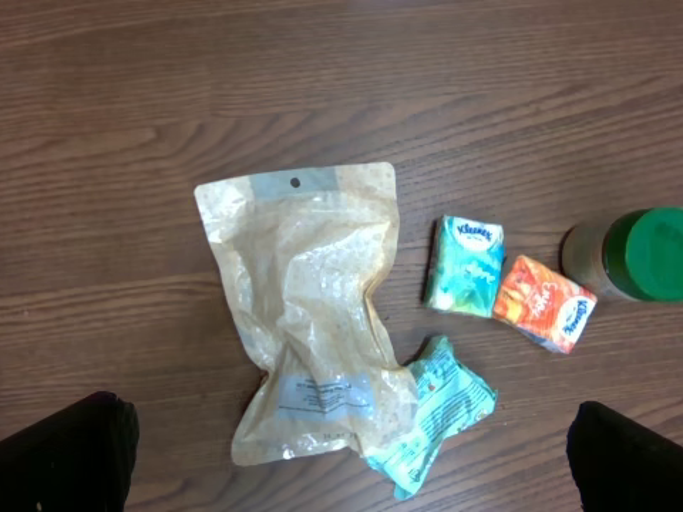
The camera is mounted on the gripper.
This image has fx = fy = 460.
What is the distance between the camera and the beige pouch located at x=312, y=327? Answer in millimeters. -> Approximately 331 millimeters.
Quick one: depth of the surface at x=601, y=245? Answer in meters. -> 0.336 meters from the camera.
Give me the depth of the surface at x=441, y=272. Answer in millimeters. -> It's about 360 millimeters away.
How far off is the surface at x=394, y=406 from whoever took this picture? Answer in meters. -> Its depth is about 0.344 meters.
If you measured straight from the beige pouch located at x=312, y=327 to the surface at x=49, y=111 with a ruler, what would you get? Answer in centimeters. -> My estimate is 27.8 centimeters.
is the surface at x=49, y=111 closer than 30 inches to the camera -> Yep.
